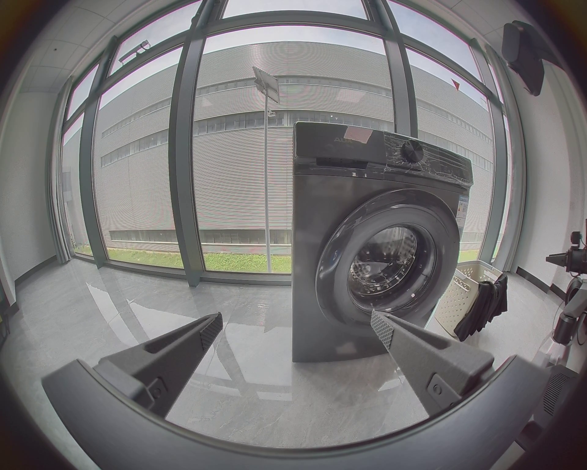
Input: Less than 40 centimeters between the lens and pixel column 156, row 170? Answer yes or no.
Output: no
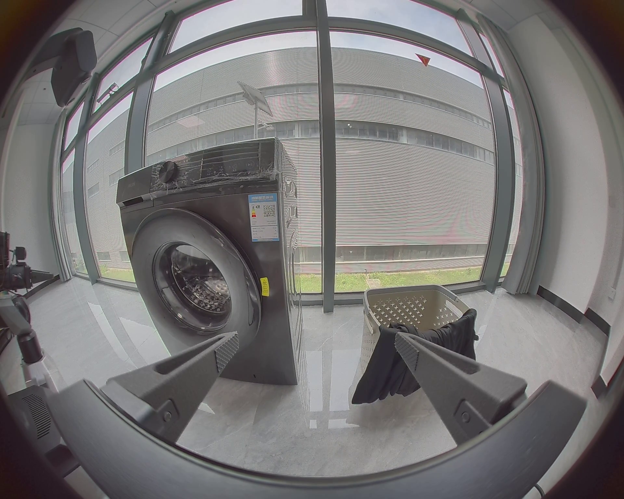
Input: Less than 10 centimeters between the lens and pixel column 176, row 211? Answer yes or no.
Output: no
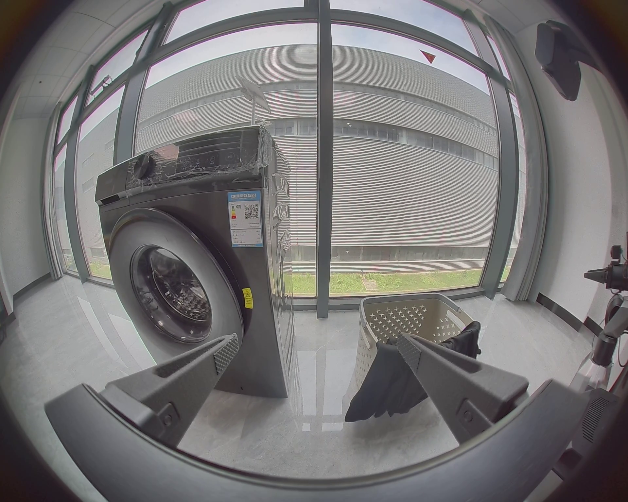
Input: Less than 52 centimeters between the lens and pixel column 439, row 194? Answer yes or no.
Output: no
